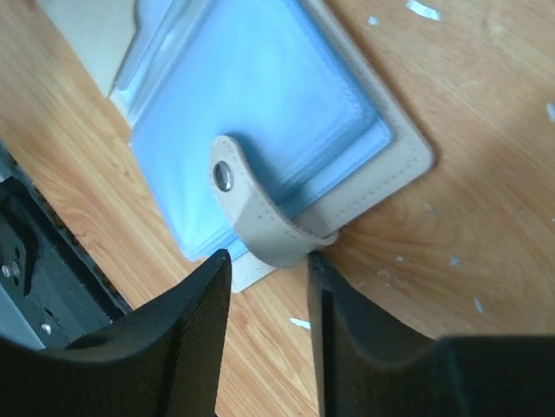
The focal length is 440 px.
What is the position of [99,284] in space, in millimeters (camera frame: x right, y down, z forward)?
(-114, 49, 282)

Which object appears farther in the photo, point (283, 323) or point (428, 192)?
point (283, 323)

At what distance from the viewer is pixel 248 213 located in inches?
5.26

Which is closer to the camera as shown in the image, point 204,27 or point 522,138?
point 522,138

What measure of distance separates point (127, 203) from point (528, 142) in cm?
17.8

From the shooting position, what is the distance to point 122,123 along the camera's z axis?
19.8cm

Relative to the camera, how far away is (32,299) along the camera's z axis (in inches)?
13.44

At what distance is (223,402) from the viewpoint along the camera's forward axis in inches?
8.77

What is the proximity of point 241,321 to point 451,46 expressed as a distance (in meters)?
0.136

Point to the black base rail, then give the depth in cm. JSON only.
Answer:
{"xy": [7, 224], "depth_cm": 30.8}

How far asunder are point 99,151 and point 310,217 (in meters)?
0.132

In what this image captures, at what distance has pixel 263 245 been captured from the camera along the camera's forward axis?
0.137 metres

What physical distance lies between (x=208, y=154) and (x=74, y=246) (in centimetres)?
19.6

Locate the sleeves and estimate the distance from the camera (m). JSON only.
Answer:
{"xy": [253, 95], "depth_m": 0.129}

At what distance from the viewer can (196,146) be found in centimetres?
14.9

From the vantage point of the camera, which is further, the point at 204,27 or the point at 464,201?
the point at 204,27

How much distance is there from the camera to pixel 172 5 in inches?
5.64

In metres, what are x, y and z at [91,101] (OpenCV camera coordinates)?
(-0.088, -0.051, 0.208)

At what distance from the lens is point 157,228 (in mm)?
209
